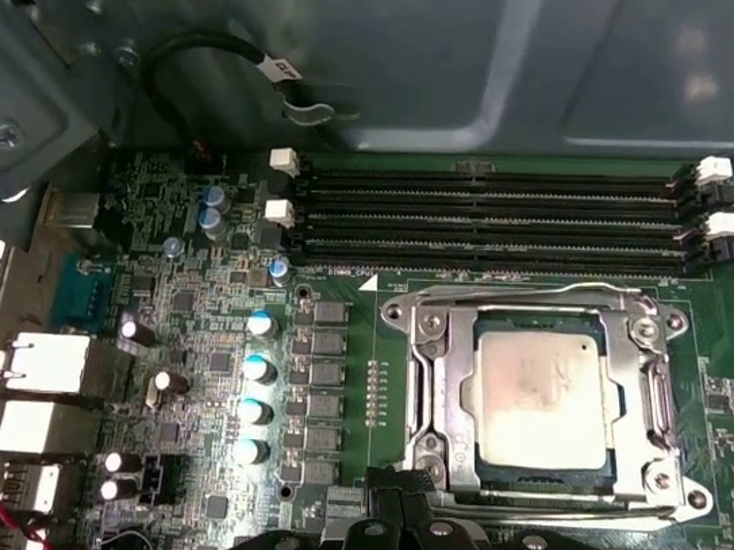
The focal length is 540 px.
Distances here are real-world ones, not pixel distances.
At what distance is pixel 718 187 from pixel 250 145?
164 mm

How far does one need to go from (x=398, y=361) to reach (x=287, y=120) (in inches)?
3.69

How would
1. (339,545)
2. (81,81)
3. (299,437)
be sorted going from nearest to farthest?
(339,545) → (81,81) → (299,437)

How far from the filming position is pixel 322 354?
176 millimetres

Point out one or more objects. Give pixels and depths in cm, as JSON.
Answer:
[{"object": "cpu", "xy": [537, 404], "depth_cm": 16.5}, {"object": "cover", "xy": [658, 399], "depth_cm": 16.5}]

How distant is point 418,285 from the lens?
18.7 cm

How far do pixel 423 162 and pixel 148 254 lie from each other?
0.108 meters

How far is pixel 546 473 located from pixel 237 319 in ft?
0.370

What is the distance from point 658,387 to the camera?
16.7cm

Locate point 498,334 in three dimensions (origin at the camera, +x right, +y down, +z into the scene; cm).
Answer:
(4.3, 1.9, 17.3)

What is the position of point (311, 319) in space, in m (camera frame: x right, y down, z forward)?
(-0.019, 0.015, 0.184)

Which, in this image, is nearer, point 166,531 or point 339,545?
point 339,545

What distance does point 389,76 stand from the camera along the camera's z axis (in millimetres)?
173

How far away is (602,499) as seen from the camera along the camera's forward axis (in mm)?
158

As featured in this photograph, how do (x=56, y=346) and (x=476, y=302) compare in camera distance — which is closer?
(x=56, y=346)

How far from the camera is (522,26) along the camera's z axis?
14.7 cm

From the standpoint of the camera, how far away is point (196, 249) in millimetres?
196

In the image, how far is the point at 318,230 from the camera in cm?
19.2
